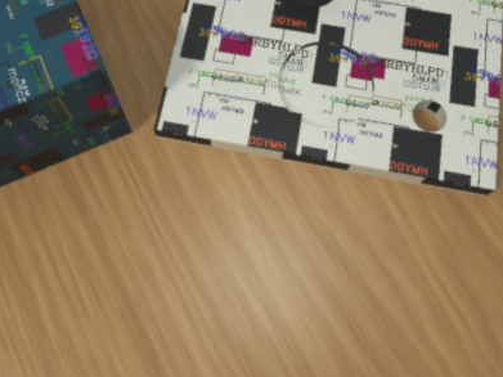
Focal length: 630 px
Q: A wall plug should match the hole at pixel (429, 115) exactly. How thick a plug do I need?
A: 0.018 meters
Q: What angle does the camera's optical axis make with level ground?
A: 74°
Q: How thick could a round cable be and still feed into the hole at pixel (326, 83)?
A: 0.050 meters
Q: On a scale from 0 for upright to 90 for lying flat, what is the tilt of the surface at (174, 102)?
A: 90°
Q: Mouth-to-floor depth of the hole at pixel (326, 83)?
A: 0.004 meters
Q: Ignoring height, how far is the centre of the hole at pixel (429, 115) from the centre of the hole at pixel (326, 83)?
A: 0.055 meters
